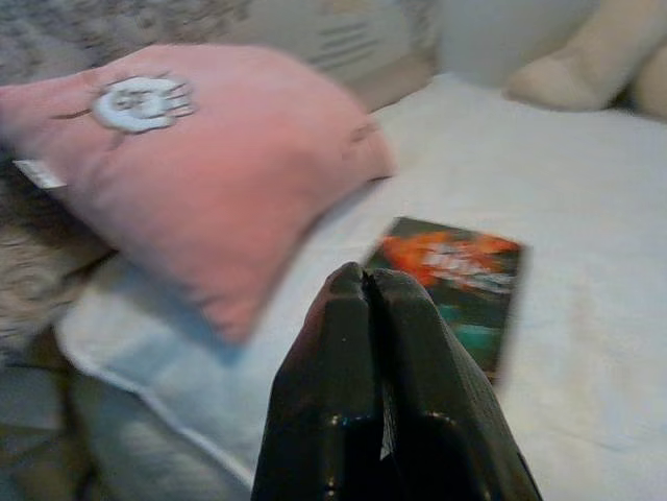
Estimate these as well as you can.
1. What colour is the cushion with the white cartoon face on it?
The cushion is pink.
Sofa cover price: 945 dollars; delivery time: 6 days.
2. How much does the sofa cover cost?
945 dollars
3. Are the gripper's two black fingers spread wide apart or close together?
The gripper's fingers are close together.
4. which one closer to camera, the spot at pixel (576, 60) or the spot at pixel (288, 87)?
spot at pixel (288, 87)
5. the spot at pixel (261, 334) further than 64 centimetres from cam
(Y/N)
N
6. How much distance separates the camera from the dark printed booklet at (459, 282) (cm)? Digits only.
37.0
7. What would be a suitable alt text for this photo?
A black gripper reaches over a pale sofa seat where a cushion and a dark item with a colourful printed design are lying.
